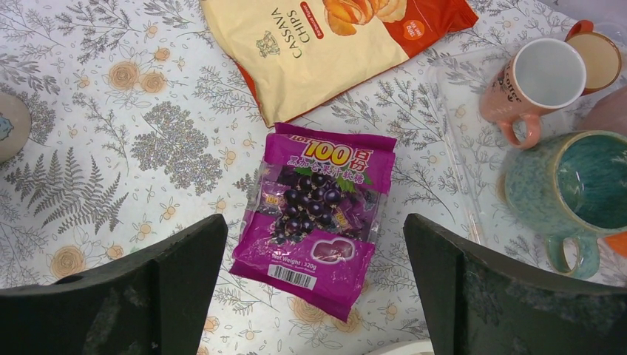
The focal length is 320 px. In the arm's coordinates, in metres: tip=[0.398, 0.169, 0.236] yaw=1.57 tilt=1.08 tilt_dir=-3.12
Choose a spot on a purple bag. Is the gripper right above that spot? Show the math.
Purple bag: at (303, 251)
Going straight down, the gripper lands at: (321, 234)
Gap right in the image ≈ -0.017 m
Gap up in the image ≈ -0.016 m
Image right, in the arm's axes = (cos(yaw), sin(yaw)) = (cos(1.57), sin(1.57)) = (0.001, 1.000)
Image up, in the arm's axes = (-sin(yaw), cos(yaw)) = (-1.000, 0.001)
Move = gap right * image right + gap up * image up = -0.017 * (0.001, 1.000) + (-0.016) * (-1.000, 0.001) = (0.016, -0.017) m
New position = tip + move = (0.398, 0.169) + (0.016, -0.017) = (0.414, 0.152) m
Distance to move = sqrt(0.016^2 + (-0.017)^2) = 0.023 m
Lined up (within 0.02 m)? 0.023 >= 0.02, so no
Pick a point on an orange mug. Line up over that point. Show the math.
Orange mug: at (597, 49)
Going straight down, the gripper lands at: (321, 234)
Gap right in the image ≈ 0.292 m
Gap up in the image ≈ 0.191 m
Image right, in the arm's axes = (cos(yaw), sin(yaw)) = (cos(1.57), sin(1.57)) = (0.001, 1.000)
Image up, in the arm's axes = (-sin(yaw), cos(yaw)) = (-1.000, 0.001)
Move = gap right * image right + gap up * image up = 0.292 * (0.001, 1.000) + 0.191 * (-1.000, 0.001) = (-0.191, 0.292) m
New position = tip + move = (0.398, 0.169) + (-0.191, 0.292) = (0.207, 0.461) m
Distance to move = sqrt((-0.191)^2 + 0.292^2) = 0.349 m
Lined up to begin with (within 0.02 m)? 0.349 >= 0.02, so no
